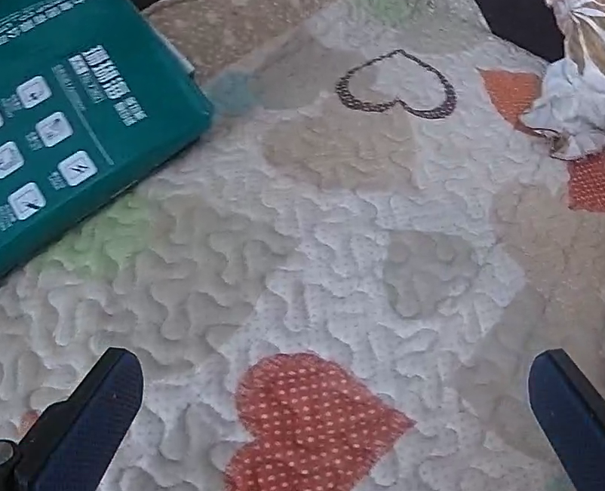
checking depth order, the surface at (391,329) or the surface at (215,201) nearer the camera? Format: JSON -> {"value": "surface at (391,329)"}
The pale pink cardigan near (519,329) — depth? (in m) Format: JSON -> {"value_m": null}
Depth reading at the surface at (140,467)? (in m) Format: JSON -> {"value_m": 0.191}
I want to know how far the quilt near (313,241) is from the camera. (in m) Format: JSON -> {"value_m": 0.282}
